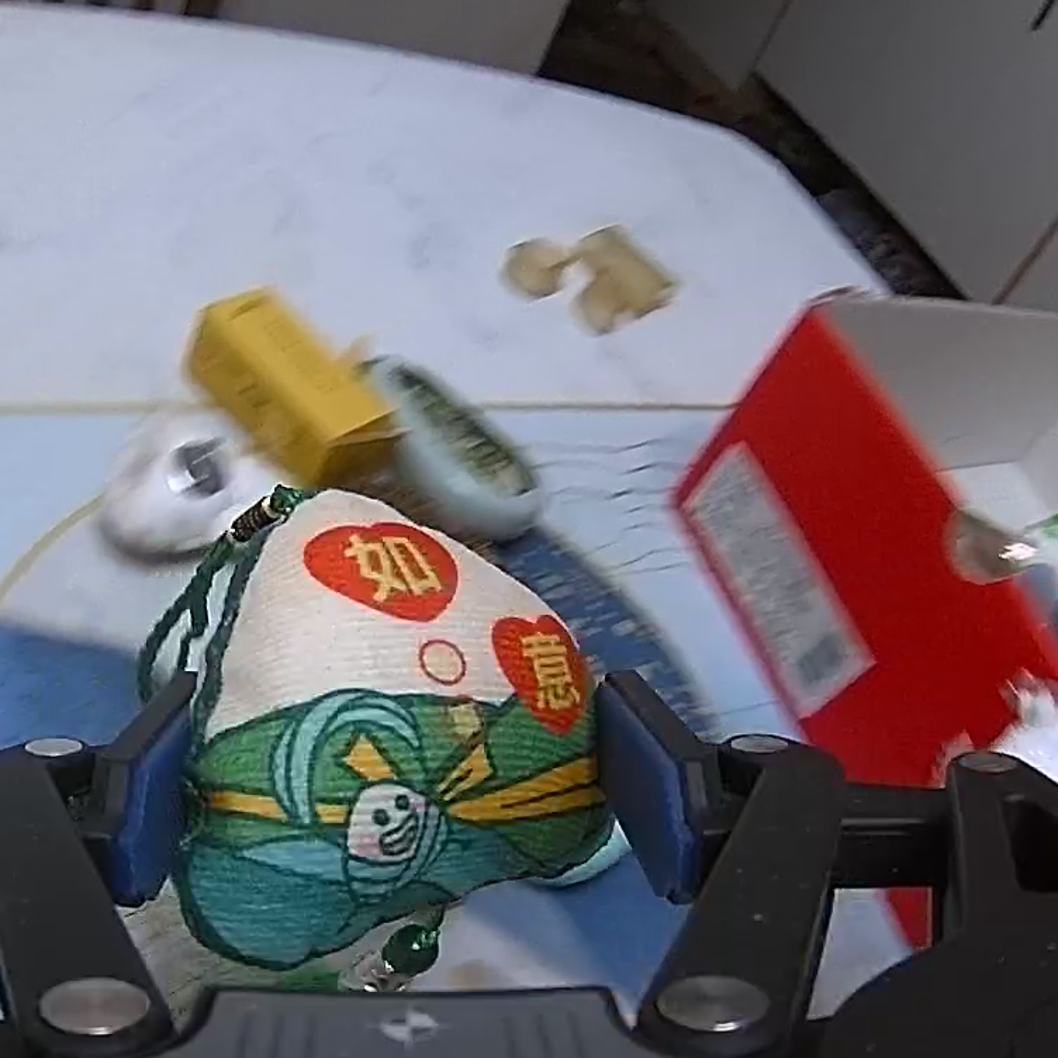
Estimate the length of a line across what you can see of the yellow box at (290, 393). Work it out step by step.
Real span ~ 8.3 cm
Endpoints: (205, 308), (373, 476)
Apparent span = sqrt((373 - 205)**2 + (476 - 308)**2) = 238 px
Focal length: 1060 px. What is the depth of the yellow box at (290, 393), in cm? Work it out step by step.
Distance from the camera = focal length * real span / apparent span = 1060 * 8.3 / 238 = 37.0 cm
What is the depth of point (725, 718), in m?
0.357
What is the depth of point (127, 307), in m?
0.399
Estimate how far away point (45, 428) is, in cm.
34.6
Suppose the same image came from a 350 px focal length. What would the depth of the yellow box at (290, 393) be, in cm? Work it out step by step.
Distance from the camera = focal length * real span / apparent span = 350 * 8.3 / 238 = 12.2 cm
